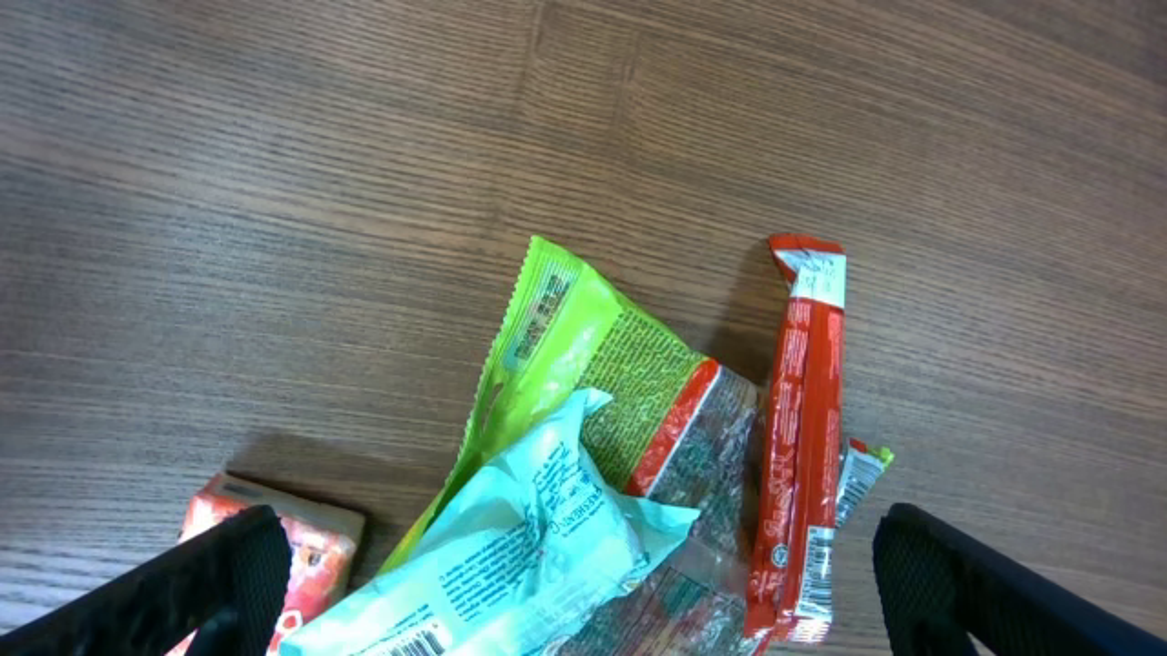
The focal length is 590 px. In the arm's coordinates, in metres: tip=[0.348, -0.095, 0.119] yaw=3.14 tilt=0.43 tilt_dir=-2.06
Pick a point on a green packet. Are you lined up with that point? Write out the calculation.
Green packet: pixel (580, 339)
Going straight down, the gripper lands at: (511, 398)
Gap right in the image ≈ 0.025 m
Gap up in the image ≈ 0.020 m
Image right, in the arm's axes = (cos(yaw), sin(yaw)) = (cos(3.14), sin(3.14)) = (-1.000, 0.002)
Image up, in the arm's axes = (-sin(yaw), cos(yaw)) = (-0.002, -1.000)
Move = gap right * image right + gap up * image up = 0.025 * (-1.000, 0.002) + 0.020 * (-0.002, -1.000) = (-0.025, -0.020) m
New position = tip + move = (0.348, -0.095) + (-0.025, -0.020) = (0.323, -0.115) m
Distance to move = sqrt((-0.025)^2 + (-0.020)^2) = 0.032 m
Lined up (within 0.02 m)? 0.032 >= 0.02, so no
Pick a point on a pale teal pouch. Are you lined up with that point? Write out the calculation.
Pale teal pouch: pixel (540, 545)
Going straight down, the gripper lands at: (511, 398)
Gap right in the image ≈ 0.006 m
Gap up in the image ≈ -0.039 m
Image right, in the arm's axes = (cos(yaw), sin(yaw)) = (cos(3.14), sin(3.14)) = (-1.000, 0.002)
Image up, in the arm's axes = (-sin(yaw), cos(yaw)) = (-0.002, -1.000)
Move = gap right * image right + gap up * image up = 0.006 * (-1.000, 0.002) + (-0.039) * (-0.002, -1.000) = (-0.006, 0.039) m
New position = tip + move = (0.348, -0.095) + (-0.006, 0.039) = (0.342, -0.056) m
Distance to move = sqrt((-0.006)^2 + 0.039^2) = 0.039 m
Lined up (within 0.02 m)? 0.039 >= 0.02, so no
